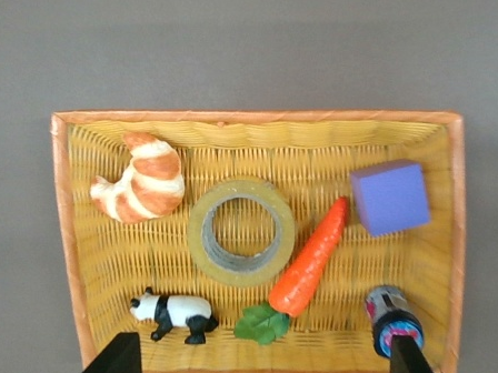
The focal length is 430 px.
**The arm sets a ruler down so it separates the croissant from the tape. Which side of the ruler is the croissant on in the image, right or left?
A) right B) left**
B)

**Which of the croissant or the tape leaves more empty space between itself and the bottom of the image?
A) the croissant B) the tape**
A)

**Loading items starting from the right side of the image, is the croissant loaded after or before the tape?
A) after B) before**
A)

